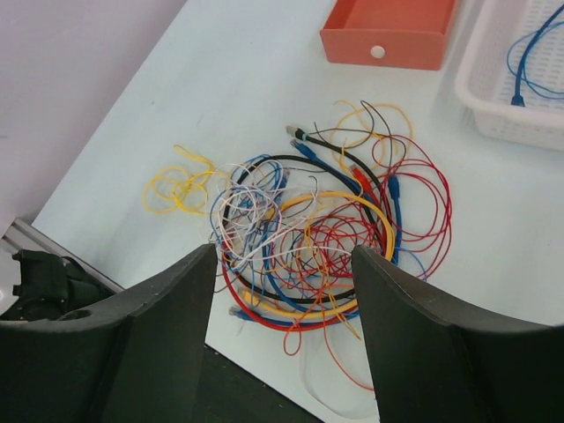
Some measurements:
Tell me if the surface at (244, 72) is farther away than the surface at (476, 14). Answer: Yes.
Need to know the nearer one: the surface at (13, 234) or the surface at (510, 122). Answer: That would be the surface at (510, 122).
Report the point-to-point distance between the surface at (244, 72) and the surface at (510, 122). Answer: Somewhere around 45 cm.
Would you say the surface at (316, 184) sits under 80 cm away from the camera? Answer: Yes.
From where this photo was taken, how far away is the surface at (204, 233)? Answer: About 53 cm from the camera.
